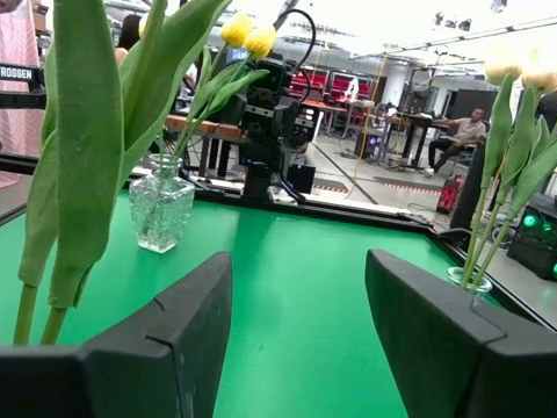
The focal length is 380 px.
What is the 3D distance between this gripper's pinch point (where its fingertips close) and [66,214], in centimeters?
6.6

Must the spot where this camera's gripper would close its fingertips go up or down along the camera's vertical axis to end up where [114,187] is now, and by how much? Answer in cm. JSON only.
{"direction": "up", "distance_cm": 2.4}

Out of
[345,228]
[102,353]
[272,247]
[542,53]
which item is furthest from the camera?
[345,228]

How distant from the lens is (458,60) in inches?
204.63

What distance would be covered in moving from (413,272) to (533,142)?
33.1 cm

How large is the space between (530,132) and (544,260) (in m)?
3.744

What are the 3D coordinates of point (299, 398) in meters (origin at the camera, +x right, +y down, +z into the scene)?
(0.018, 0.163, 0.324)

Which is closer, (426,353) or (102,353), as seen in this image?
(102,353)

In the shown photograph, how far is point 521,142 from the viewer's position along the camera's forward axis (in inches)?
13.63

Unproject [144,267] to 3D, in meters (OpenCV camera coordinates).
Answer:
(-0.179, 0.078, 0.492)

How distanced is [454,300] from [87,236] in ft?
0.309

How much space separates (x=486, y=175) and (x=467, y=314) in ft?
1.130

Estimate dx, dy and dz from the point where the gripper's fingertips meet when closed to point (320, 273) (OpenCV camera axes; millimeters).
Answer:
(58, 78, 458)

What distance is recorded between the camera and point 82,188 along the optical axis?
98mm

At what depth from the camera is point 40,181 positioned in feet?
0.351

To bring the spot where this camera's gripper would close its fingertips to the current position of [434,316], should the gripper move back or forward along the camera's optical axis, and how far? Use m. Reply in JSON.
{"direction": "back", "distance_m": 0.038}

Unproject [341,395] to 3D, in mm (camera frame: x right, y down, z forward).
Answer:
(56, 166, 338)

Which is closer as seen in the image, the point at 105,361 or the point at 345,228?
the point at 105,361

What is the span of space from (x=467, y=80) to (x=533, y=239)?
8.865 feet

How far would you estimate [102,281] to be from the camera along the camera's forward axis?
0.440 m

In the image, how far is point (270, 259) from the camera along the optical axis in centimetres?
58.7

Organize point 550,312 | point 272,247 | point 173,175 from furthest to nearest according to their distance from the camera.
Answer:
1. point 550,312
2. point 272,247
3. point 173,175

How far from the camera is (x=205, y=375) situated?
0.079m

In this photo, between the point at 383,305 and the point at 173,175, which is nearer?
the point at 383,305

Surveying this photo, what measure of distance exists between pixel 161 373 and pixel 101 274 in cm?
45.1

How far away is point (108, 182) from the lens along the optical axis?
0.327 feet

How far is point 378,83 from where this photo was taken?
527.0 centimetres
